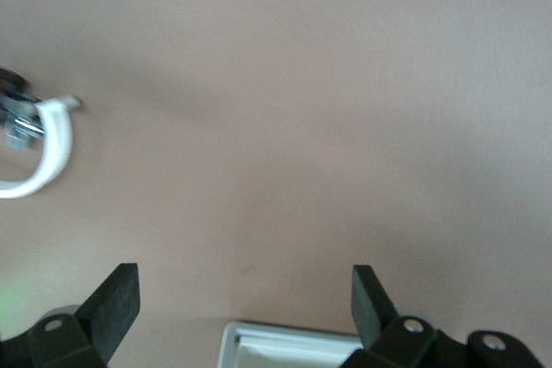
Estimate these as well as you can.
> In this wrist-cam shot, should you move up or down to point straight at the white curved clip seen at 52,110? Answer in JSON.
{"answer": "up"}
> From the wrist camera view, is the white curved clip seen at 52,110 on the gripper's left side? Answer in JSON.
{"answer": true}
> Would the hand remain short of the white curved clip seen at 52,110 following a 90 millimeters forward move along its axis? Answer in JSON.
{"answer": true}
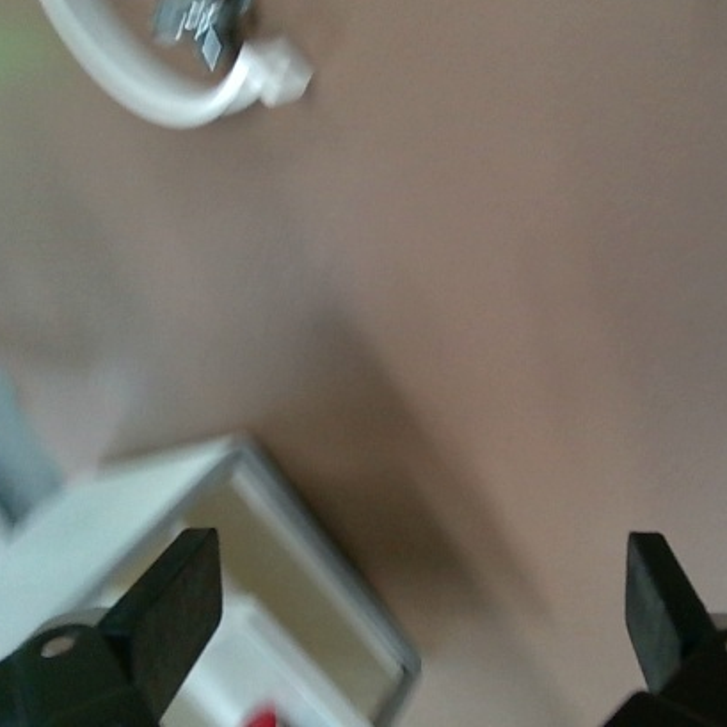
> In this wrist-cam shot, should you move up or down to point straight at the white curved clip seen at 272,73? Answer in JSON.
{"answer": "up"}
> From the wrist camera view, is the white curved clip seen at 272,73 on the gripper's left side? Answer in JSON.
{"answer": true}
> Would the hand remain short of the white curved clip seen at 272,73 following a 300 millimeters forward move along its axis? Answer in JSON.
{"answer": false}
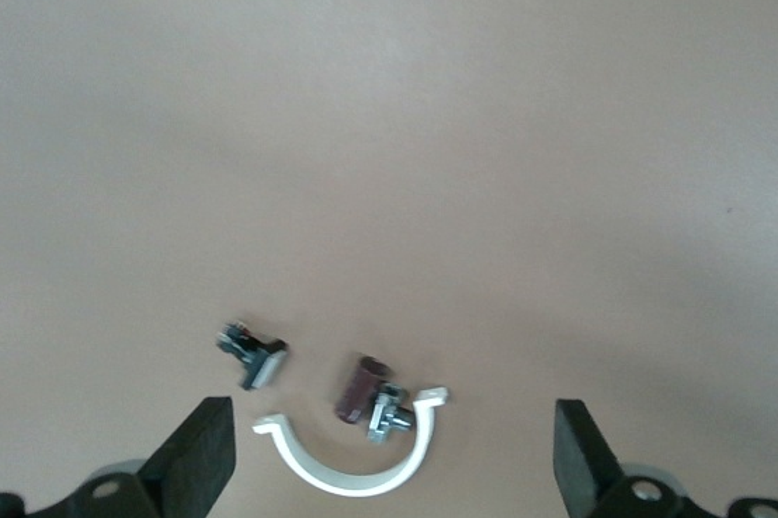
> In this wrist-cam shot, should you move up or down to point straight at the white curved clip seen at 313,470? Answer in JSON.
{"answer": "down"}
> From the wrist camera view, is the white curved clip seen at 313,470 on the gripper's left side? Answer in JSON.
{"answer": true}
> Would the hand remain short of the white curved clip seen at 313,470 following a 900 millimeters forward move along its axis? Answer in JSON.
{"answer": false}
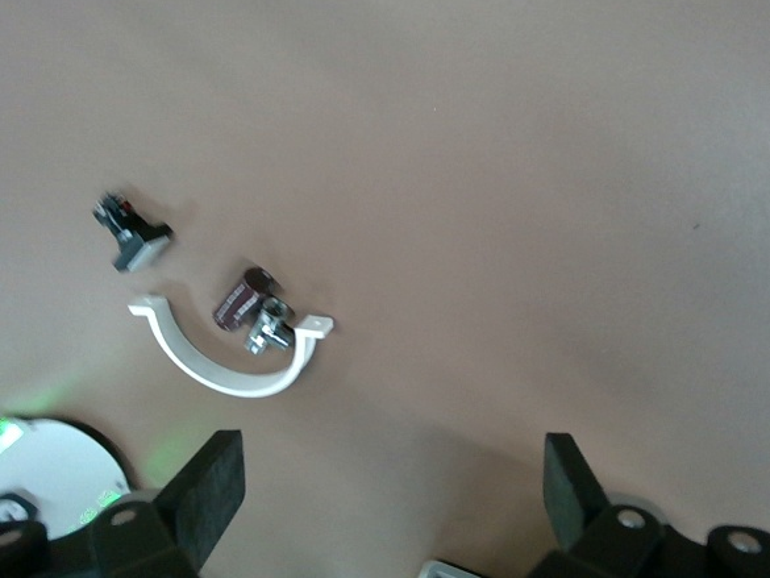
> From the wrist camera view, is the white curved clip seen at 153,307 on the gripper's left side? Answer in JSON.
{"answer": true}
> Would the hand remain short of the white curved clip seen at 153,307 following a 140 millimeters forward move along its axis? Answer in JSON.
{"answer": true}
